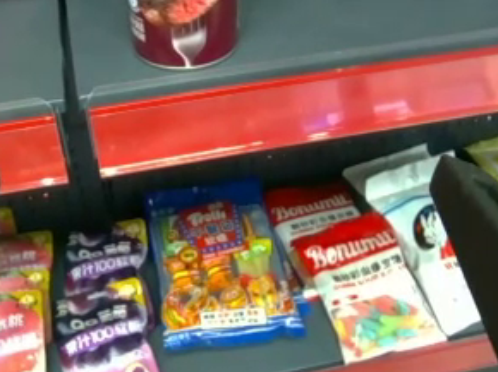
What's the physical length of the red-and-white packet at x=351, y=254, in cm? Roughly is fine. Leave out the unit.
16
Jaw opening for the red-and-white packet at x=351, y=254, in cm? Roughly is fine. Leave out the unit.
11
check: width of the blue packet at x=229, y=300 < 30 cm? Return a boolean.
True
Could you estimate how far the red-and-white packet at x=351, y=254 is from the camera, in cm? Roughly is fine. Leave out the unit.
68
